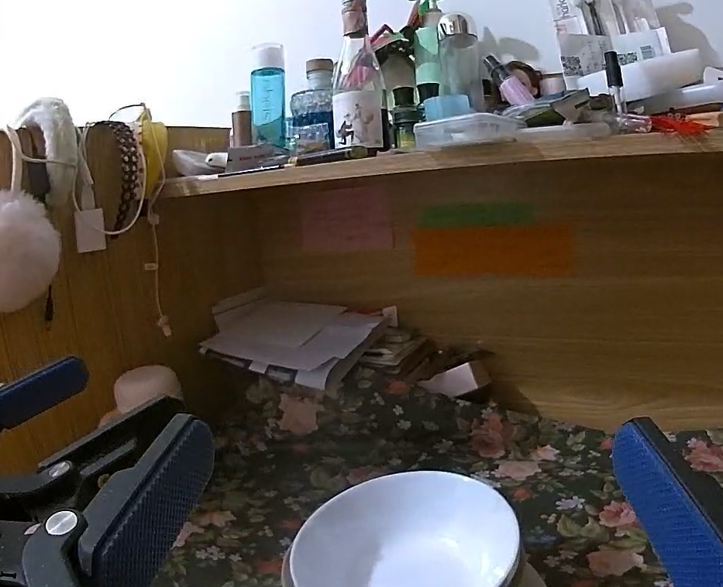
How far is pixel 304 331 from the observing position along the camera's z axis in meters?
0.59

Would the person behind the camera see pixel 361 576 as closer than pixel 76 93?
Yes

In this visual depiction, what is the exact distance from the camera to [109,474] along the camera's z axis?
4.38 inches

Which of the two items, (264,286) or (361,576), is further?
(264,286)

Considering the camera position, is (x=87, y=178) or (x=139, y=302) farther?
(x=139, y=302)

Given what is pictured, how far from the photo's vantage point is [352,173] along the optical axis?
394 mm

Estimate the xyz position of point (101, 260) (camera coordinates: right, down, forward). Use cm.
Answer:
(-30.3, -3.7, 49.8)

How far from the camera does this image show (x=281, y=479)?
0.52 m

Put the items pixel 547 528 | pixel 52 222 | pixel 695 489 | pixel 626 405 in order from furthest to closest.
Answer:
1. pixel 626 405
2. pixel 52 222
3. pixel 547 528
4. pixel 695 489

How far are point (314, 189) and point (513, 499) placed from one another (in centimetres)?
48.6

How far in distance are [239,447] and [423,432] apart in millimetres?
240

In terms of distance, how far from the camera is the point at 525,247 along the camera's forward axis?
547 millimetres

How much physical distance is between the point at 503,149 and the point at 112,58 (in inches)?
39.09

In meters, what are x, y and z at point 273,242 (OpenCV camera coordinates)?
(-0.139, -0.079, 0.738)

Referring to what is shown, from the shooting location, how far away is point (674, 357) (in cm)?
47.6

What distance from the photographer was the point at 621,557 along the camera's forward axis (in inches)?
12.46

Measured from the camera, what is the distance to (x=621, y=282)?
49.4cm

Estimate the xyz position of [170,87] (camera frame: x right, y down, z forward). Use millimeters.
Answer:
(-375, -390, 810)

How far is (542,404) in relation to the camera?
22.68 inches

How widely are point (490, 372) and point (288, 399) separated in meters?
0.26

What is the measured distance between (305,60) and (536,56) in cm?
33.9

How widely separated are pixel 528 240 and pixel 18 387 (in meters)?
0.52

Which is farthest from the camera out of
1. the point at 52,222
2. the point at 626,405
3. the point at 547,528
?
the point at 626,405
